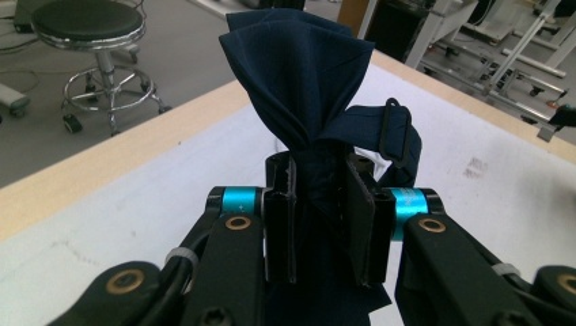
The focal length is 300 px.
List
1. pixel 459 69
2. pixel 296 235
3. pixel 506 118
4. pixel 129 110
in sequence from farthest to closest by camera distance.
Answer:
pixel 459 69 > pixel 129 110 > pixel 506 118 > pixel 296 235

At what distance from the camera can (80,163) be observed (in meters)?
0.318

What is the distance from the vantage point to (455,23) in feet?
6.628

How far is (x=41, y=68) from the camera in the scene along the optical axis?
138.4 cm

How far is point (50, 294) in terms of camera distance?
21.3 centimetres

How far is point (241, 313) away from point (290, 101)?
0.056 m

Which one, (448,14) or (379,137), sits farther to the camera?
(448,14)

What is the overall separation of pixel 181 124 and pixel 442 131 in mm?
380

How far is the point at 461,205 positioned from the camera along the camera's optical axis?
1.136 ft

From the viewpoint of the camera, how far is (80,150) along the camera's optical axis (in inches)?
43.05

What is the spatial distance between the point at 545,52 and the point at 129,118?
3554mm

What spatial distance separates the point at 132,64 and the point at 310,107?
5.641 ft

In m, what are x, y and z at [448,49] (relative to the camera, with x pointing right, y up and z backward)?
(1.291, 0.895, -2.328)

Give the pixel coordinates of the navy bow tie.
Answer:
(299, 80)

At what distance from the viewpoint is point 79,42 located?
0.867 m

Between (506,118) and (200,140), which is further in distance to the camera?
(506,118)

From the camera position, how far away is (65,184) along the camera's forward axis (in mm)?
297

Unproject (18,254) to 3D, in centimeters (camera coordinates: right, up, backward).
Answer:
(-20.9, -7.2, -22.7)
